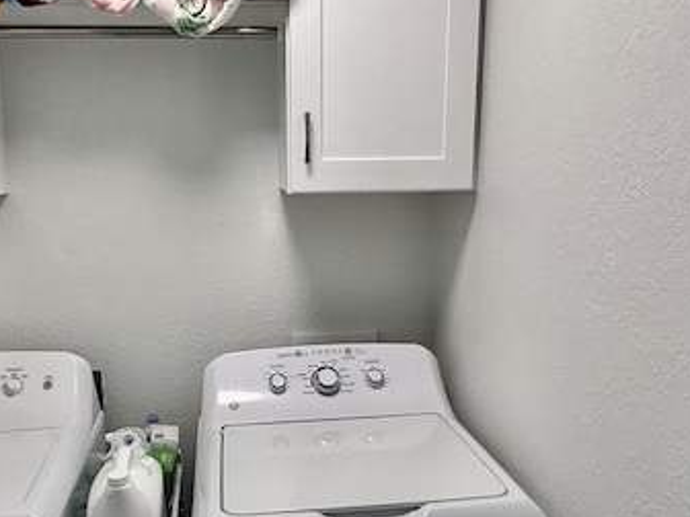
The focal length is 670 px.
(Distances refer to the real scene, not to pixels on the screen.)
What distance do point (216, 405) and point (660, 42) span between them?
1.23 meters

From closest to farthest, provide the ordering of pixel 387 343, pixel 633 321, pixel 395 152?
pixel 633 321
pixel 395 152
pixel 387 343

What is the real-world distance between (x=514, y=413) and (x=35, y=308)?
1324 millimetres

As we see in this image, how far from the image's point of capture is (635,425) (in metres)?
1.10

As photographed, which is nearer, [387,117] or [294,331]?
[387,117]

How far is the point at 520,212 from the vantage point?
1.50m

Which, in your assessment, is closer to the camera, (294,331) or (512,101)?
(512,101)

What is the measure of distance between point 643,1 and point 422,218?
3.42 ft

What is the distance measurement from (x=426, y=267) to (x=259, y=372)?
642 millimetres

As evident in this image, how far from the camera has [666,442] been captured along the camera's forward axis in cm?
103

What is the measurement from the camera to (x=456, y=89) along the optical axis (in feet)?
5.40

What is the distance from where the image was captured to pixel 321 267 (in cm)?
200

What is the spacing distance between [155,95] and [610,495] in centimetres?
147

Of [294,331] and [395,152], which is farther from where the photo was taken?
[294,331]

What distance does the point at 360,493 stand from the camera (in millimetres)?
1297

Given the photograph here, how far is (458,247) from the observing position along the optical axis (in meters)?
1.86

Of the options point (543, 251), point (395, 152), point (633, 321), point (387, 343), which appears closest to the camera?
point (633, 321)

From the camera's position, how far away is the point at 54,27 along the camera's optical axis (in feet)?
5.41

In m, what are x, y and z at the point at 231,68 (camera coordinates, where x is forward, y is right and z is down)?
(1.86, -0.32, -0.52)

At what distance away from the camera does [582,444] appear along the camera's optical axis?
1.26 metres

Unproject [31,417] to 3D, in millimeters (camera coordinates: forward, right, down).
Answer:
(1598, -792, 402)

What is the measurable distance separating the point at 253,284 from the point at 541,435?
3.05 ft

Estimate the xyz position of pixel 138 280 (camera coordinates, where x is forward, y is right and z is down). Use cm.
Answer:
(189, -60, 6)
